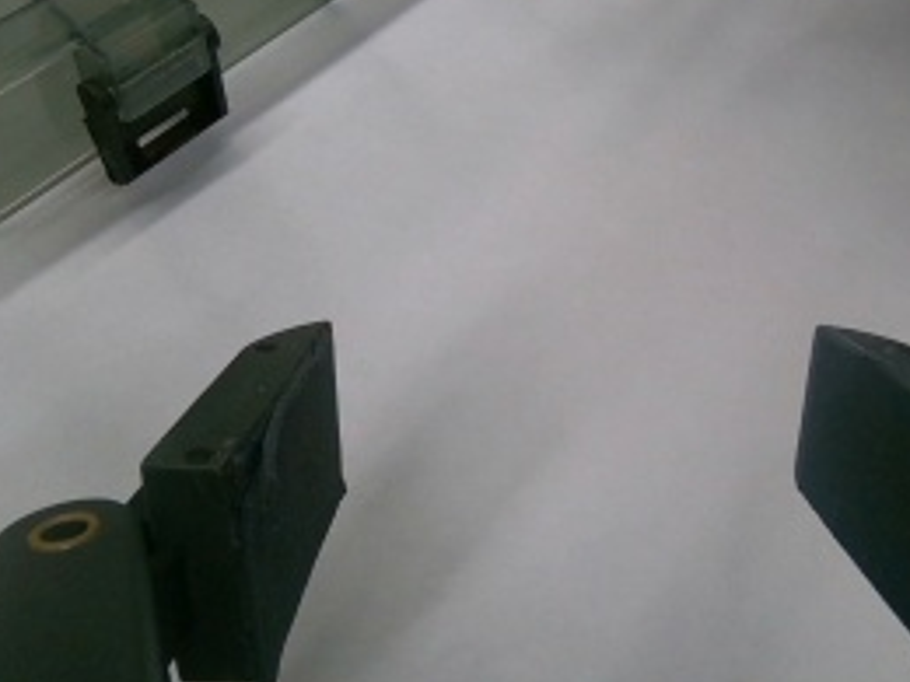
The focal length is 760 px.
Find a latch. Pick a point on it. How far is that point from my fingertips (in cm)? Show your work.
Where the fingertips would meet: at (562, 410), depth ≈ 11.2 cm
Latch: at (152, 89), depth ≈ 13.3 cm
Forward = object depth − fingertip depth = 13.3 − 11.2 = 2.1 cm
Right of the fingertips ≈ -7.0 cm
Down from the fingertips ≈ -5.5 cm
Total distance = √(forward² + right² + down²) = √(2.1² + (-7.0)² + (-5.5)²) = 9.1 cm
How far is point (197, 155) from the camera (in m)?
0.157
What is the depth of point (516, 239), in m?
0.168
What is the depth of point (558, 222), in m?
0.173
